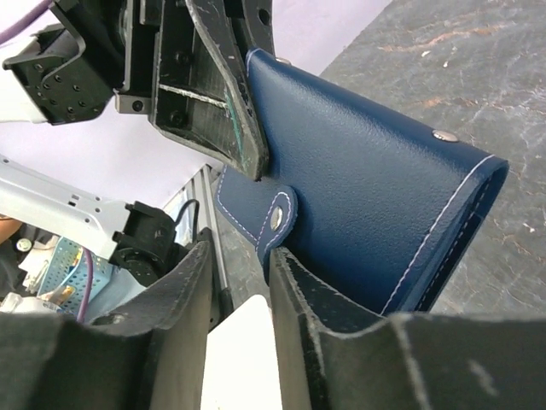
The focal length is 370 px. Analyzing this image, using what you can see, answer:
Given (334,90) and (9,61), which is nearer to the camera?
(334,90)

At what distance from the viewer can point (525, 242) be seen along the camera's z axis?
27.9 centimetres

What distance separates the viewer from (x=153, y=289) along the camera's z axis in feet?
0.30

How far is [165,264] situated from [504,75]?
427 mm

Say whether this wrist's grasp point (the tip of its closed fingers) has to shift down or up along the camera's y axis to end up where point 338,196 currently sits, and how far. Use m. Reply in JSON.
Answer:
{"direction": "up", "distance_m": 0.020}

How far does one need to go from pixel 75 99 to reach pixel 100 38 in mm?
49

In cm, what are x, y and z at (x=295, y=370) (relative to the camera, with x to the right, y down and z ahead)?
(0.4, 3.2, 7.2)

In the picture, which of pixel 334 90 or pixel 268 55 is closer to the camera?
pixel 334 90

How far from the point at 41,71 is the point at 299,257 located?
24.8 cm

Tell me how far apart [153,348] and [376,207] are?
7.6 cm

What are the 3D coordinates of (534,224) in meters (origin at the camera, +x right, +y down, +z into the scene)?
(0.190, 0.014, 0.282)

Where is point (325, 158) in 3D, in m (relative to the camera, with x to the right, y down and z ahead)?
(0.017, -0.015, 0.121)

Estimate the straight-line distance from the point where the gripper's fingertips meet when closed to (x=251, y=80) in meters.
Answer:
0.07

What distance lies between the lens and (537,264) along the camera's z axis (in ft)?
0.87

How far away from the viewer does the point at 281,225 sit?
0.13m

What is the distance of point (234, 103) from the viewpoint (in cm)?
14.9

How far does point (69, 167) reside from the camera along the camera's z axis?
2.346 ft

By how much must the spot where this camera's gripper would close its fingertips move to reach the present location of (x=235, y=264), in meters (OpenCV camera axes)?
(-0.040, 0.065, 0.363)

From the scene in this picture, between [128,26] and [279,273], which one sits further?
[128,26]

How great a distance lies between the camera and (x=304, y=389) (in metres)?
0.06

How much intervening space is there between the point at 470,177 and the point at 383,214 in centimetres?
2.4

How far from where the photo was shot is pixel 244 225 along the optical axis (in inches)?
6.26

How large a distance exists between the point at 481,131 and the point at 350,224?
1.001 ft

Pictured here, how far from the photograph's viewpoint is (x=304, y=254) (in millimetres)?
129

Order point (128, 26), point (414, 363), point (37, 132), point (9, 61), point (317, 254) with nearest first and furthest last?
1. point (414, 363)
2. point (317, 254)
3. point (128, 26)
4. point (9, 61)
5. point (37, 132)

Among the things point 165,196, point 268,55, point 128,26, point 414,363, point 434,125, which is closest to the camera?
point 414,363

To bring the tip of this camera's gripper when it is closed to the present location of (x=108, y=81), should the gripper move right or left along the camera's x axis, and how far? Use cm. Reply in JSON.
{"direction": "left", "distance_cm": 10.7}
